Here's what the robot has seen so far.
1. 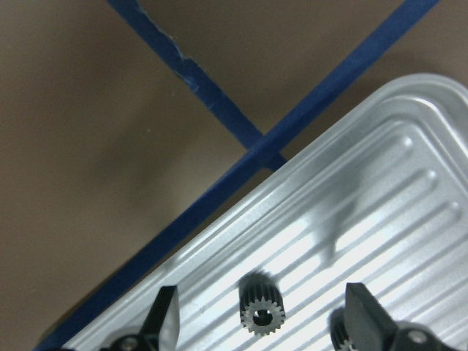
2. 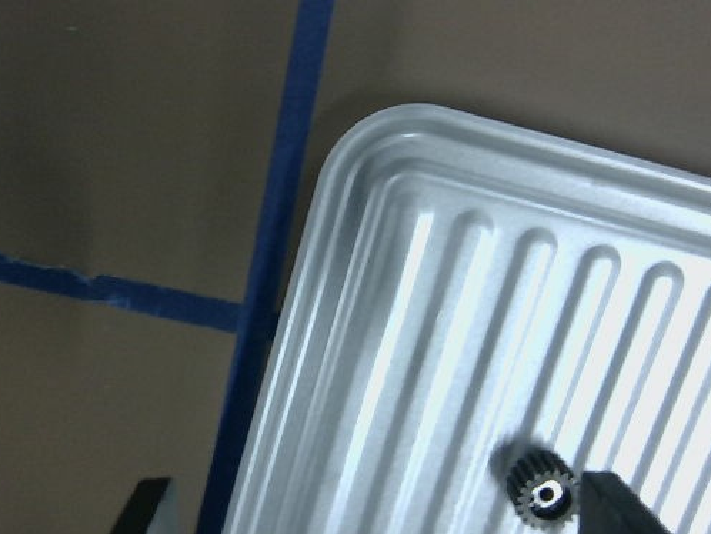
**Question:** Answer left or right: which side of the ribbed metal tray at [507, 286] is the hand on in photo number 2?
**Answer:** left

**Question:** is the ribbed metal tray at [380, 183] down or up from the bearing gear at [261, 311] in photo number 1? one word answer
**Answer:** up

